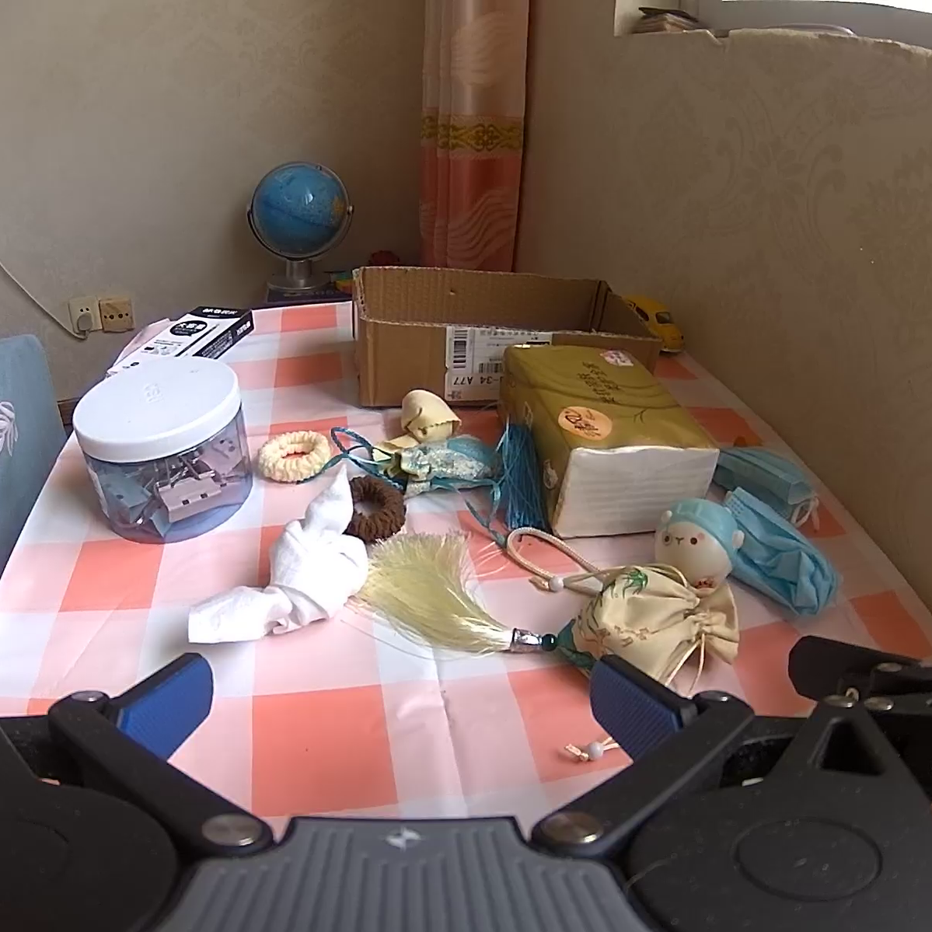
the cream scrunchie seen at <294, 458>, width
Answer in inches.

1.8 in.

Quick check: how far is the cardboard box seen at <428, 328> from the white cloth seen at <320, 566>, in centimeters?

19.8 cm.

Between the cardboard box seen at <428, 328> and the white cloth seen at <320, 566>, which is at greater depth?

The cardboard box.

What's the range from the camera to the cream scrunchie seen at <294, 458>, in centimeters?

37.4 cm.

